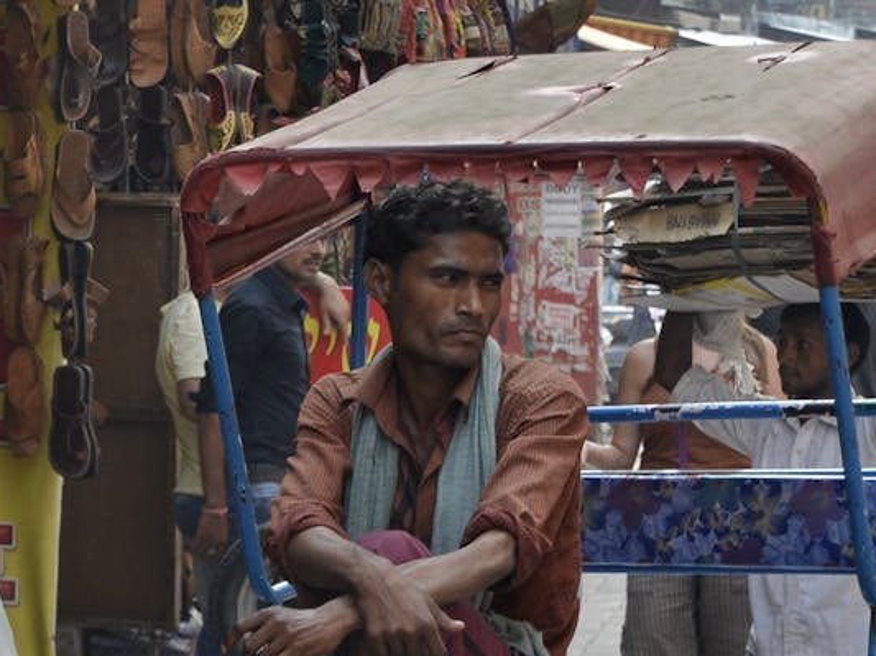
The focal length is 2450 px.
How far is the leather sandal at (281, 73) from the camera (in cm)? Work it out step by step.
Endpoints: (279, 26), (279, 112)
Actual size ≈ 31.9 cm
Apparent size = 112 − 26 = 86 px
Depth = focal length × actual size / apparent size = 2450 × 31.9 / 86 = 908.8 cm
